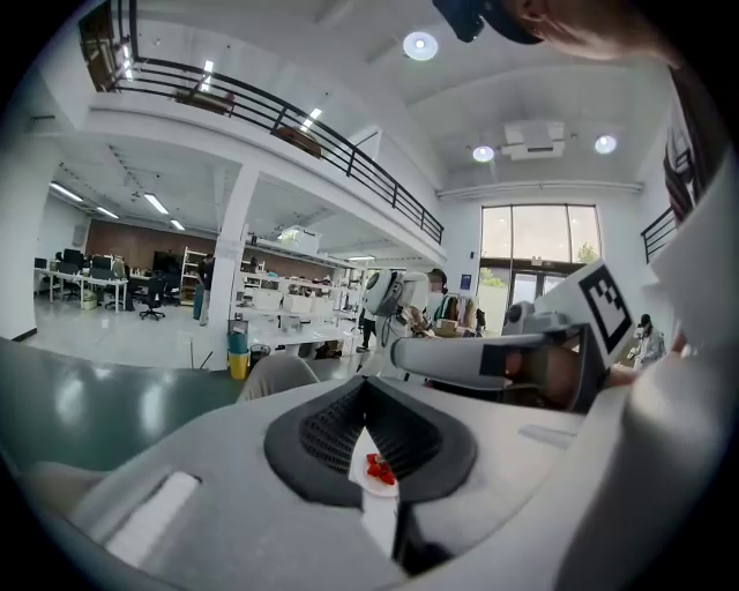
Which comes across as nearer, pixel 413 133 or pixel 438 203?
pixel 413 133

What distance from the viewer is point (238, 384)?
140.1 cm

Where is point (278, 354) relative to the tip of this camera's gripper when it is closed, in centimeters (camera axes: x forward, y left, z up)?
(65.8, 43.7, -24.9)

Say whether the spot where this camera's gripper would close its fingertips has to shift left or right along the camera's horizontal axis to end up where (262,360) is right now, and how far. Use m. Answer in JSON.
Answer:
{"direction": "left", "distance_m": 0.490}

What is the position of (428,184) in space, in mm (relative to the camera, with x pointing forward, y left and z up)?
(4694, -1888, 3344)

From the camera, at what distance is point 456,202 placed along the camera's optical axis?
5033mm

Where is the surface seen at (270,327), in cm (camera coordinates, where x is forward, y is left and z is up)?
(227.8, 137.5, -49.3)

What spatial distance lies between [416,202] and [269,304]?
3.986 meters

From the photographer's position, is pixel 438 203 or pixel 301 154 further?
pixel 438 203

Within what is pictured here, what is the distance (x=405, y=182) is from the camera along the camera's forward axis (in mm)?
3943

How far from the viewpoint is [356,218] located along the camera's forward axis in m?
2.741

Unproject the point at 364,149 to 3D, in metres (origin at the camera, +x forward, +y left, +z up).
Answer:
(3.393, 0.072, 3.343)

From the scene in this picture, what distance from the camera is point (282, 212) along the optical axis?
10.618ft

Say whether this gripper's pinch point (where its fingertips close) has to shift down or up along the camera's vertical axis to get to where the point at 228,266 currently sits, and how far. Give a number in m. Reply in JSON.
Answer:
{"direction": "up", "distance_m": 0.333}

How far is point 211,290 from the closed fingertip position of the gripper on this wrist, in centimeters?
207.8

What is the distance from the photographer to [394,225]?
327.9 centimetres

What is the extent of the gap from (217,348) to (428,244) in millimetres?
4583

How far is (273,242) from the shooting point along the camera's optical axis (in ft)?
6.330

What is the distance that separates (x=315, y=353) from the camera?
2.714 metres

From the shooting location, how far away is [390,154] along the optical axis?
3.461 metres

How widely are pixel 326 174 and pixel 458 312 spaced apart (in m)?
4.376

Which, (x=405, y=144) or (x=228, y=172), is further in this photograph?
(x=405, y=144)

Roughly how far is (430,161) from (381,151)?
6.159 feet

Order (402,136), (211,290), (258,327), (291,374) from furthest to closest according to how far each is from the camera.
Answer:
(402,136)
(258,327)
(211,290)
(291,374)

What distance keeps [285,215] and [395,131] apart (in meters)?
3.214

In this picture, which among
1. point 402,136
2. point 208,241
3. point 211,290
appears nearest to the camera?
point 211,290

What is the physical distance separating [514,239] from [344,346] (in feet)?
17.581
